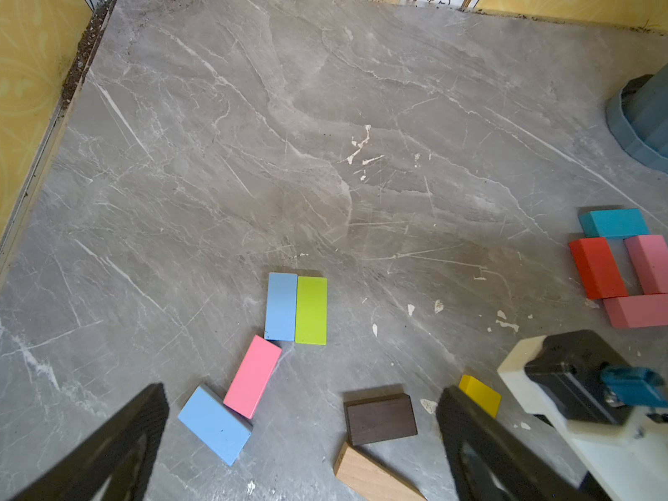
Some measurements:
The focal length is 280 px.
**The red block at pixel (596, 265) won't move. To reach it, does the light blue block at pixel (212, 421) go up or down in the image?**
up

**Is the end effector's horizontal position to the left of the pink block at pixel (254, 373)? (Y/N)**
N

**With a reach of 8.7 cm from the fingertips, would the gripper be unable to touch the green block at pixel (312, 287) without moving the arm? (Y/N)**
Y

**Which sideways direction, as seen in the image, moves the gripper away from the light blue block at pixel (212, 421)?**
right

